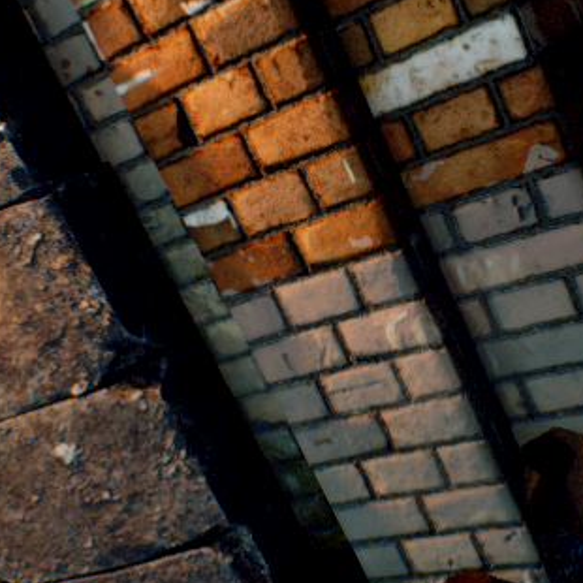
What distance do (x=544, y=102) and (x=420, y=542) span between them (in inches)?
33.9

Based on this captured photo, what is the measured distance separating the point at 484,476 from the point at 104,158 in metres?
0.95

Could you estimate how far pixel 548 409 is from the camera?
118cm

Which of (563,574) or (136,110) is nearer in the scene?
(136,110)

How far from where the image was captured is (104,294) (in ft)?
3.78

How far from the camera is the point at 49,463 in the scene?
54.1 inches

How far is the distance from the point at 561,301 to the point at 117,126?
3.00 feet

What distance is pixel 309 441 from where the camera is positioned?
1.24m

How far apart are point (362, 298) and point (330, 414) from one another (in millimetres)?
261

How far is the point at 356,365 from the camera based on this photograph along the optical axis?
3.66ft

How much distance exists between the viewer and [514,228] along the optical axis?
1.03 m

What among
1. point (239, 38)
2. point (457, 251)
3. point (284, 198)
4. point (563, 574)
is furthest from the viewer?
point (563, 574)

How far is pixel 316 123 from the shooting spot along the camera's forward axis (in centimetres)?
93

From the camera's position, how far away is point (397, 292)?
39.9 inches

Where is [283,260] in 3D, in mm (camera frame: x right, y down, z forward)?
(-11, -61, 1071)

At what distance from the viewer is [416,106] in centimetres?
100

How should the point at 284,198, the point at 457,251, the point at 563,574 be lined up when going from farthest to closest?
the point at 563,574 > the point at 457,251 > the point at 284,198

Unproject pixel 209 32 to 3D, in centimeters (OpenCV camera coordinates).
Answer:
(-13, -41, 92)

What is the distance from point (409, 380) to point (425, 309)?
0.15m

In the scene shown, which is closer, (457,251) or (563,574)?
(457,251)

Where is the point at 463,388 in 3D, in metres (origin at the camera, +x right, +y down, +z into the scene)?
(0.30, 0.16, 1.06)

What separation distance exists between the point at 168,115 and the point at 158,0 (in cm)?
19

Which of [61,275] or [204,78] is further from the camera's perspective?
[61,275]
